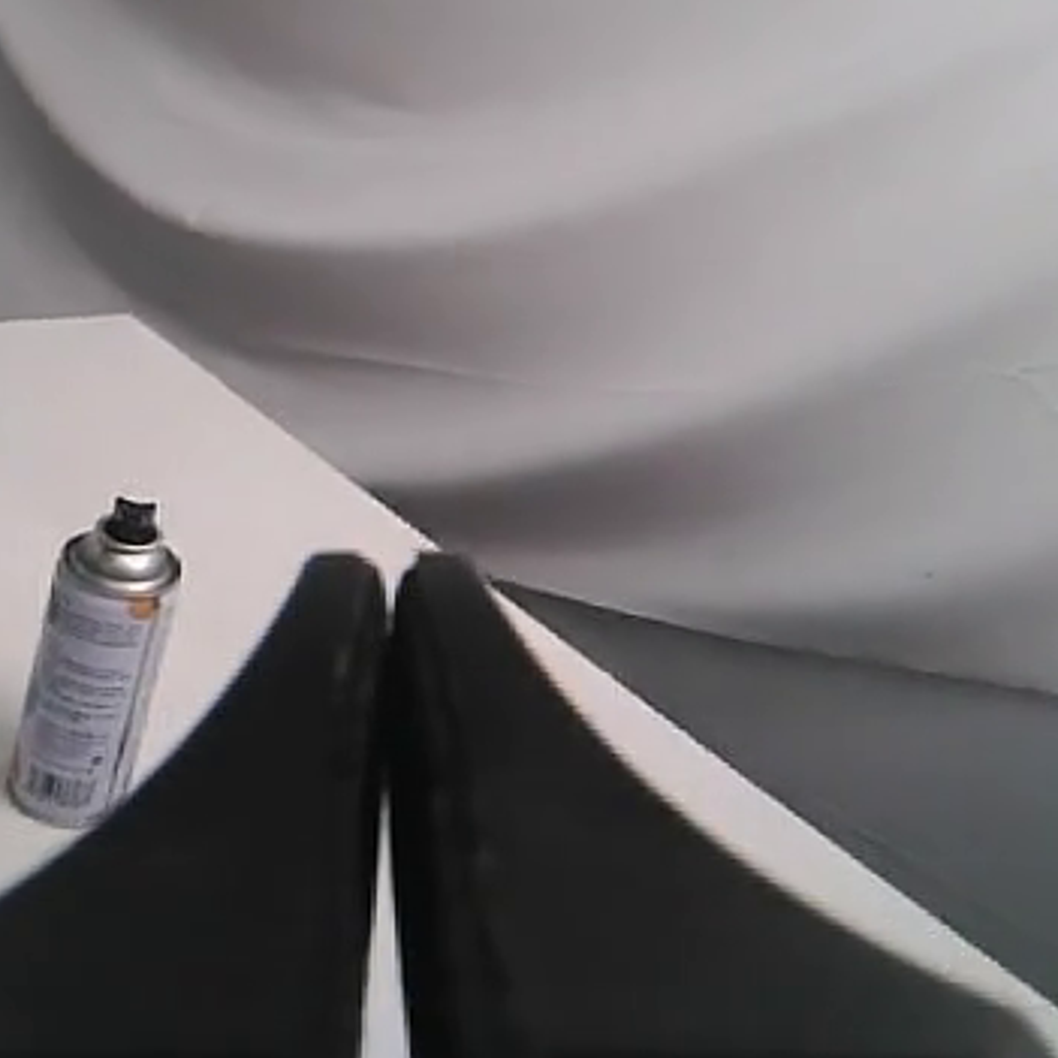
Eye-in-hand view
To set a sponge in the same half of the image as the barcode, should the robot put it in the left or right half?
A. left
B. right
A. left
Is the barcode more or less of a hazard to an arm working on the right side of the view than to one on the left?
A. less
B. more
A. less
